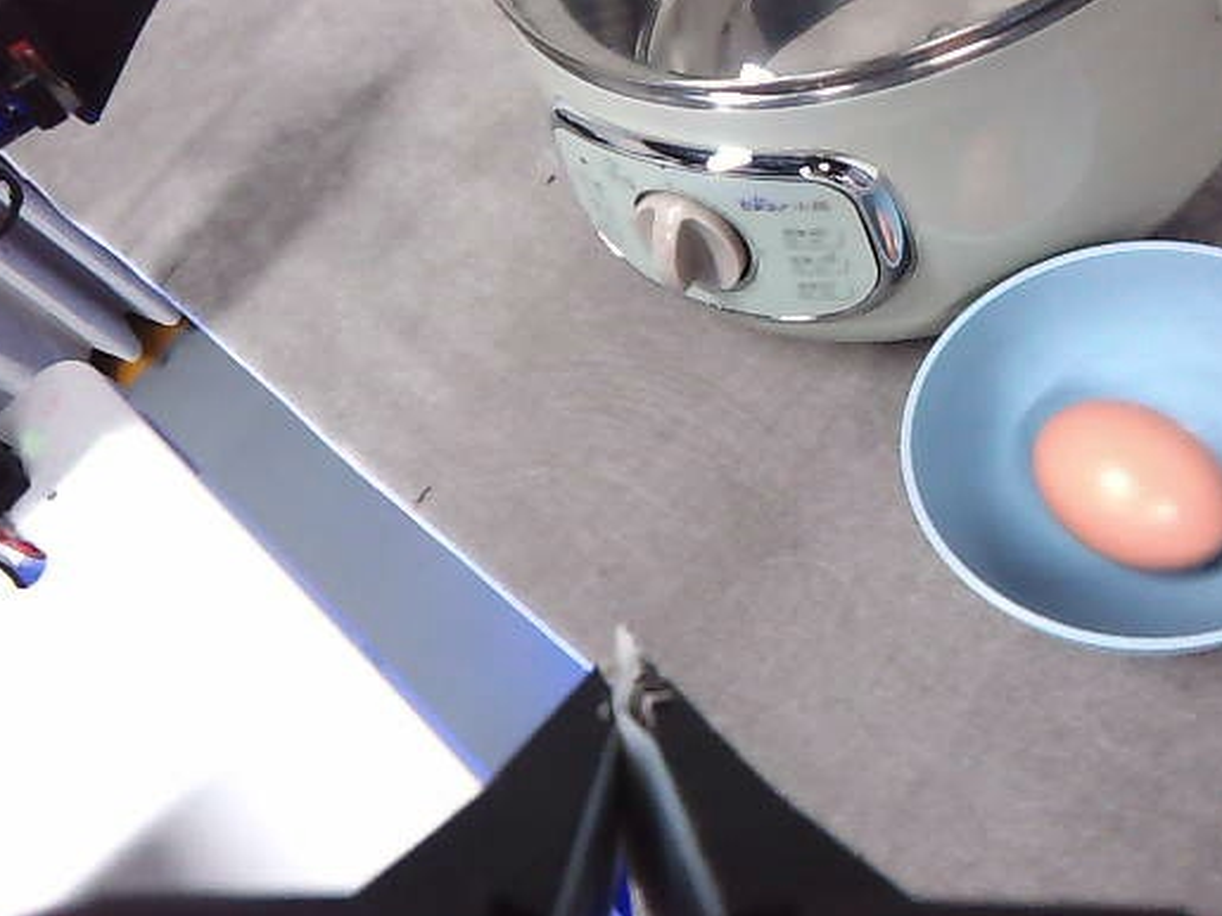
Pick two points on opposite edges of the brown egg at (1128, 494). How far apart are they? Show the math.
Actual size ≈ 4.1 cm
Edge pixels: (1095, 548), (1173, 423)
Apparent size = √((1173 - 1095)² + (548 - 423)²) = 147 px
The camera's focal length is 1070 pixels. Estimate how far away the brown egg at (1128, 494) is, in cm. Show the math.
Depth = focal length · actual size / apparent size = 1070 · 4.1 / 147 = 29.8 cm
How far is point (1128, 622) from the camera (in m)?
0.30
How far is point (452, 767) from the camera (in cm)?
38.0
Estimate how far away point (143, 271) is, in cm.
55.8
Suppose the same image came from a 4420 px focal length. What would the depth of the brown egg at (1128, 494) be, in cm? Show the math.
Depth = focal length · actual size / apparent size = 4420 · 4.1 / 147 = 123.3 cm
